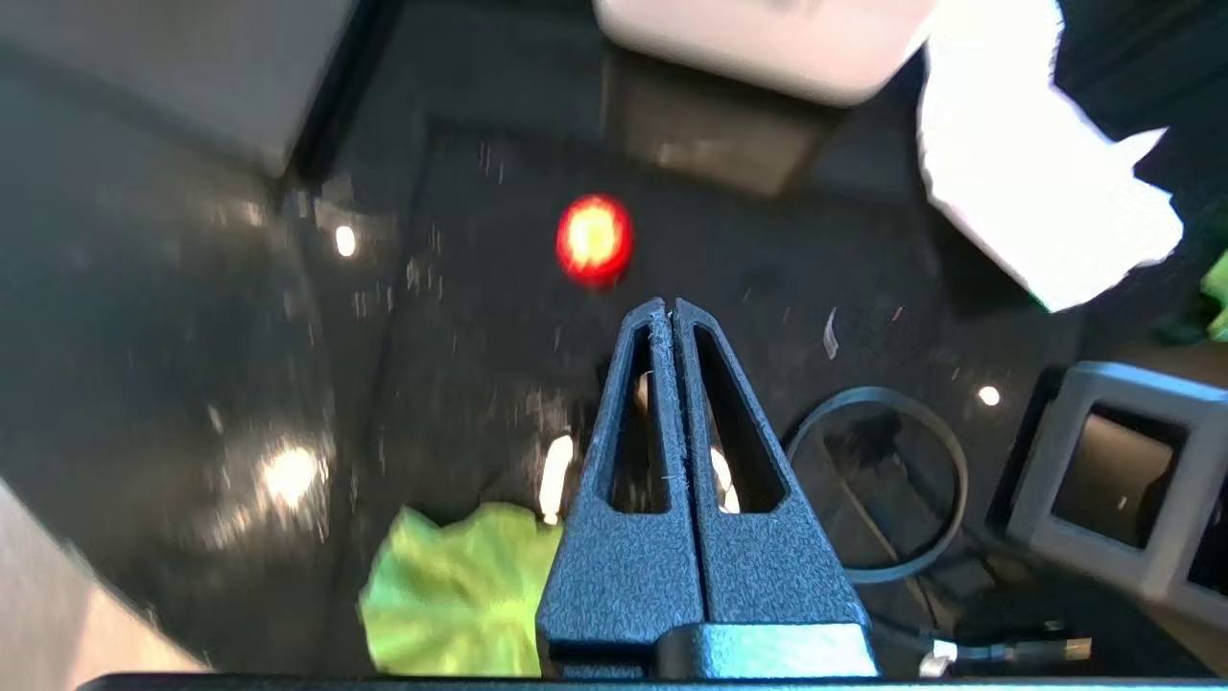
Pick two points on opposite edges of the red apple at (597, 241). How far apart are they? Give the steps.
Physical size ~ 3.7 cm
Edge pixels: (555, 241), (632, 241)
Size in the image = 632 - 555 = 77 px
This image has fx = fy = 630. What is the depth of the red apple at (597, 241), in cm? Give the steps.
Distance from the camera = focal length * physical size / size in the image = 630 * 3.7 / 77 = 30.3 cm
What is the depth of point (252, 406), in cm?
30.8
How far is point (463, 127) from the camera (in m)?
0.315
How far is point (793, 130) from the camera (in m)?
0.311
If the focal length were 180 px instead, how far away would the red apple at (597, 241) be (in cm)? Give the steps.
Distance from the camera = focal length * physical size / size in the image = 180 * 3.7 / 77 = 8.6 cm
